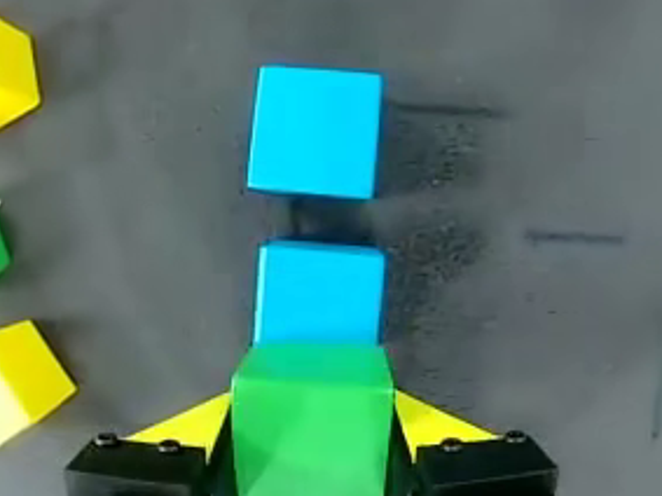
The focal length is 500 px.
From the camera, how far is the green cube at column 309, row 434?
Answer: Roughly 8.7 centimetres
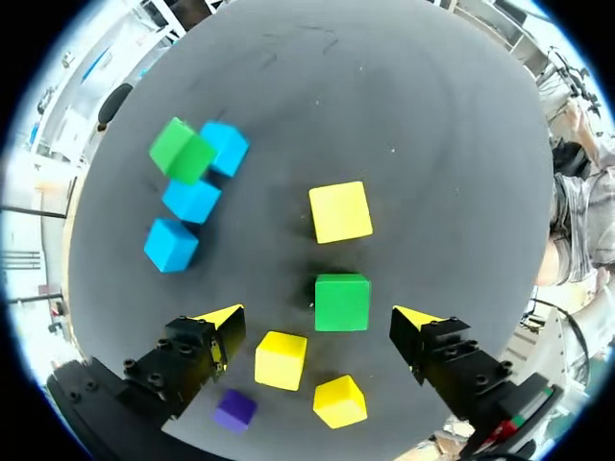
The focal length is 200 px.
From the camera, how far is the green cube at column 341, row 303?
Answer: Roughly 10.5 centimetres
